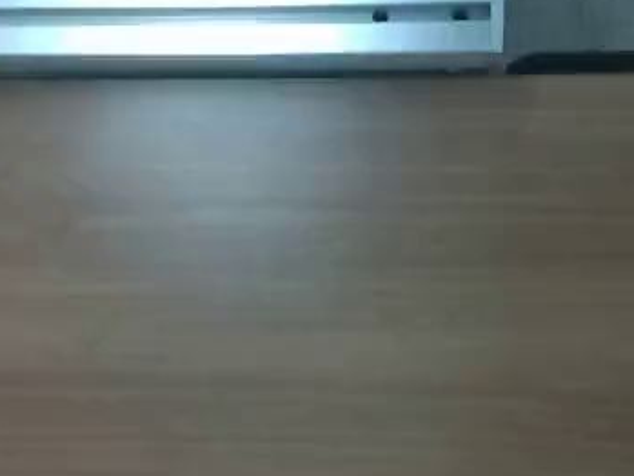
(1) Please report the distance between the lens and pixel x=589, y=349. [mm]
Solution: About 478 millimeters.
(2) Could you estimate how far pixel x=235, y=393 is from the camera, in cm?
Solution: That's 49.3 centimeters.
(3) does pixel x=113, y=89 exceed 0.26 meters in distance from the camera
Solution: yes
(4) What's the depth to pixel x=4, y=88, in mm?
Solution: About 495 millimeters.
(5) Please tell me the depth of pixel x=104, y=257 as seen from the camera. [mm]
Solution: Somewhere near 495 millimeters.
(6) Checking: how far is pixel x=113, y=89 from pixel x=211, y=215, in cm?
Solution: About 7.0 centimeters apart.
